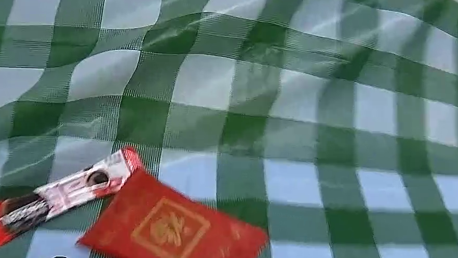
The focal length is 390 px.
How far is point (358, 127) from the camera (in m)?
0.232
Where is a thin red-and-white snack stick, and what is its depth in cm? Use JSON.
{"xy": [56, 205], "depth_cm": 18.8}
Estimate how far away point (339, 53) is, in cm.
22.0
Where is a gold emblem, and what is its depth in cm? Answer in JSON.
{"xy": [176, 239], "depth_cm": 17.8}
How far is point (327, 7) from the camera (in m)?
0.211
